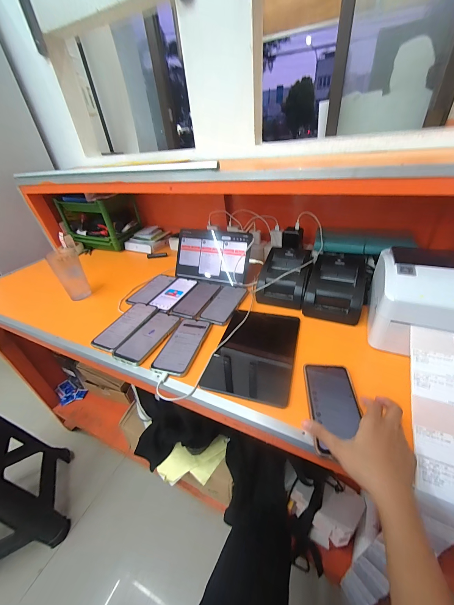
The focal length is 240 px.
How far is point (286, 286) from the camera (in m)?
0.619
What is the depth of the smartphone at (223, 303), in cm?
67.0
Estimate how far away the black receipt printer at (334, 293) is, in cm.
60.6
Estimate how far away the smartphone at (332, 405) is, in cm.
40.4
